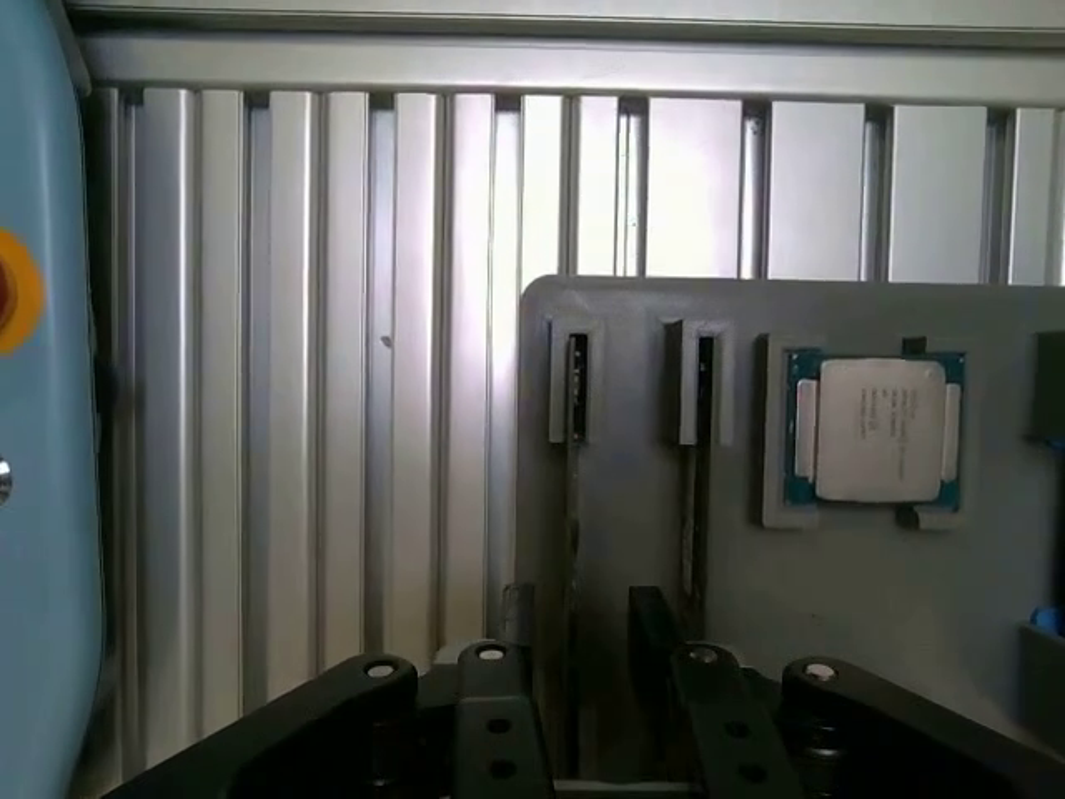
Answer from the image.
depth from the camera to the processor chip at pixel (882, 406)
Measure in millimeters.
Roughly 190 millimeters from the viewpoint.
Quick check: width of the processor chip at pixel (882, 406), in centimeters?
Probably around 3.8 centimeters.
